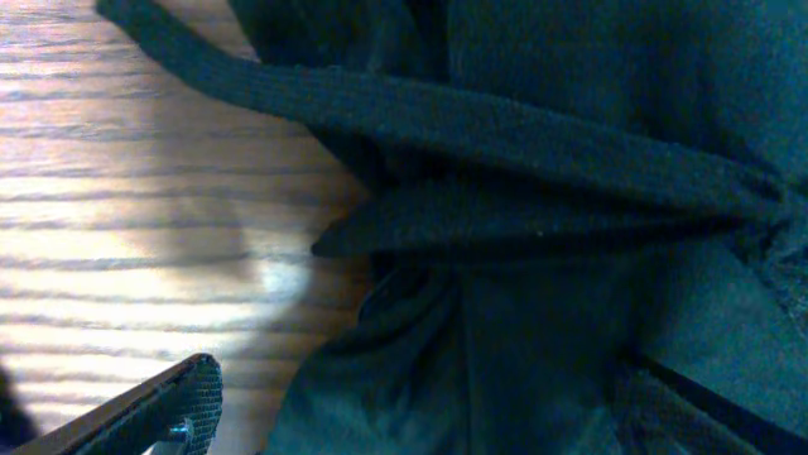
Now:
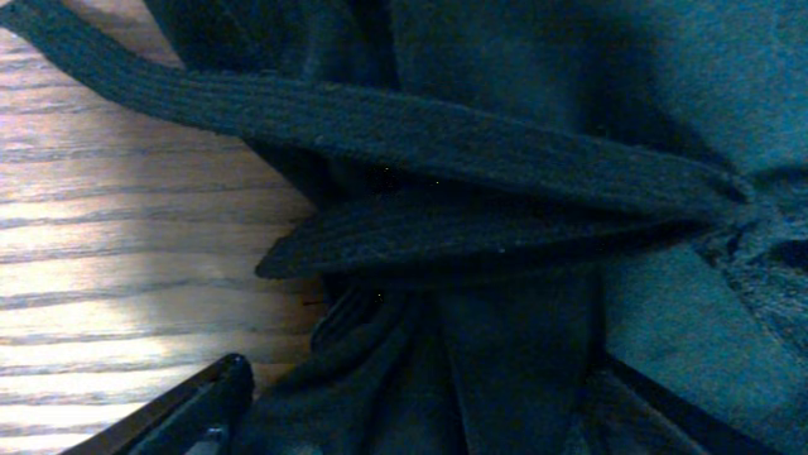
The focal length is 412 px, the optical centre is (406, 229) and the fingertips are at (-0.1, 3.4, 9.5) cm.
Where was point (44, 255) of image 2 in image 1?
[126, 225]
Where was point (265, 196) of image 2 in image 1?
[324, 180]
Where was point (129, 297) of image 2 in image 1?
[195, 267]
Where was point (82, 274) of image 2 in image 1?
[157, 244]
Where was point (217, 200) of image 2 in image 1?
[281, 182]
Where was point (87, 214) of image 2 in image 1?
[163, 190]
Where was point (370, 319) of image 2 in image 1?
[415, 294]
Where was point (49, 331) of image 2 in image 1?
[127, 293]
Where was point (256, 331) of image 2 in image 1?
[306, 304]
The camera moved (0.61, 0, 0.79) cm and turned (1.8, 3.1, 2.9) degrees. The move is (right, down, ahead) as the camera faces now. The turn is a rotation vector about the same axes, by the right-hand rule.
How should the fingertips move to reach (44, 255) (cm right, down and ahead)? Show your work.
Match in image 1: (126, 225)
Lens distortion: small
Corrected for the turn = (126, 225) rotated by (-1.8, -3.1, -2.9) degrees = (92, 253)
Shift in x = 92 - 44 = 48 px
Pixels from centre = 92 - 406 = -314 px
Depth = (focal length * move right - pixels from centre * move ahead) / shift = (412 * 0.61 - (-314) * 0.79) / 48 = (251.32 - (-248.06)) / 48 = 499.38 / 48 = 10.4 cm
Right of the camera ~ -9.3 cm
Down from the camera ~ 0.7 cm
From the fingertips = (right, down, depth) - fingertips = (-9.3, 0.7, 10.4) - (-0.1, 3.4, 9.5) = (-9.2, -2.7, 0.9) cm
Between the fingers? no
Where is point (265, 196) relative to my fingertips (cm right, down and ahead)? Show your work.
Match in image 1: (324, 180)
Lens distortion: small
Corrected for the turn = (324, 180) rotated by (-1.8, -3.1, -2.9) degrees = (299, 197)
Shift in x = 299 - 265 = 34 px
Pixels from centre = 299 - 406 = -107 px
Depth = (focal length * move right - pixels from centre * move ahead) / shift = (412 * 0.61 - (-107) * 0.79) / 34 = (251.32 - (-84.53)) / 34 = 335.85 / 34 = 9.9 cm
Right of the camera = (x - centre x) * depth / focal length = (265 - 406) * 9.9 / 412 = -3.4 cm
Down from the camera = (y - centre y) * depth / focal length = (196 - 229) * 9.9 / 412 = -0.8 cm
From the fingertips = (right, down, depth) - fingertips = (-3.4, -0.8, 9.9) - (-0.1, 3.4, 9.5) = (-3.3, -4.2, 0.4) cm
Between the fingers? no
